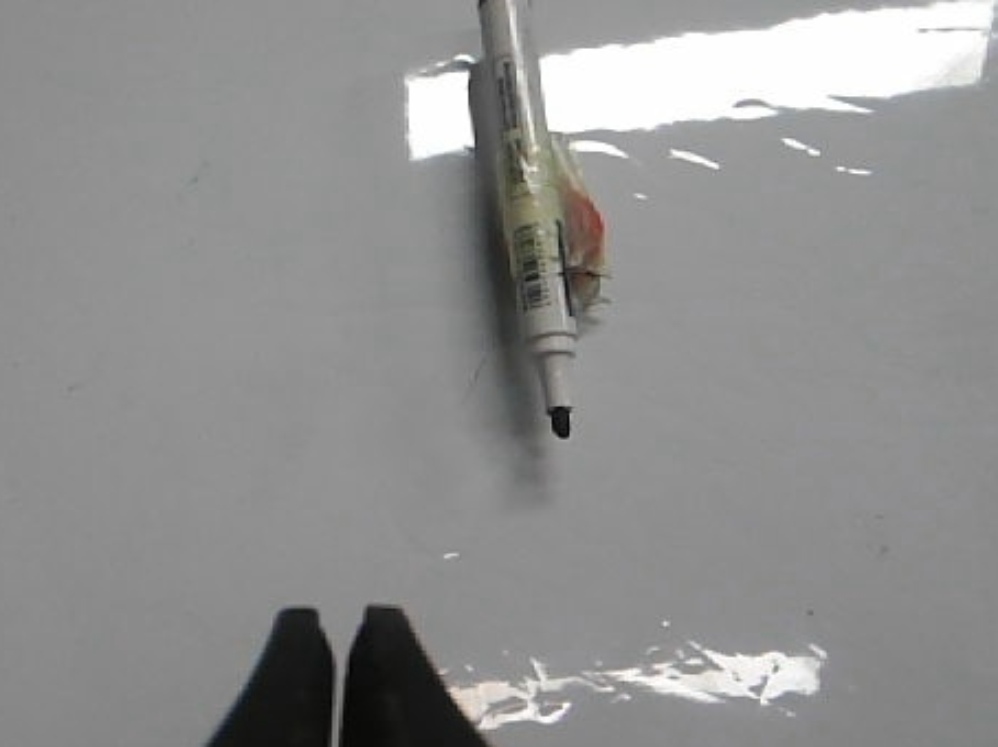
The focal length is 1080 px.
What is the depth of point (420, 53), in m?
0.336
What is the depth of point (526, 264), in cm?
28.7
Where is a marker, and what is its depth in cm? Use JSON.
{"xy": [526, 168], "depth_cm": 29.4}
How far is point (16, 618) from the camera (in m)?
0.282
